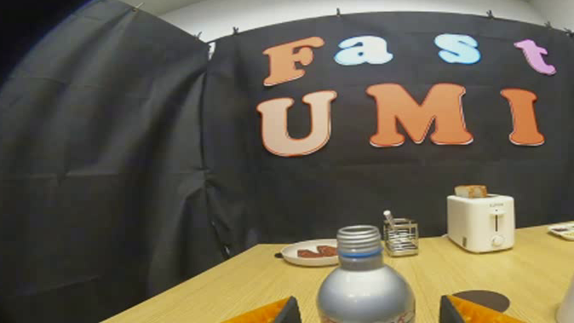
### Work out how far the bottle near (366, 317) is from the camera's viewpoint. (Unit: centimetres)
14 centimetres

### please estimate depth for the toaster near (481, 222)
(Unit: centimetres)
50 centimetres

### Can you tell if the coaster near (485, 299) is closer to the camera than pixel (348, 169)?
Yes

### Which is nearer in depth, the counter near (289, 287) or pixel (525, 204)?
The counter near (289, 287)

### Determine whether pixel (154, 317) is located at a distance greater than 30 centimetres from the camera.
Yes

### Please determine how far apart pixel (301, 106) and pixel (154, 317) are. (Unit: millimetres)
914 millimetres

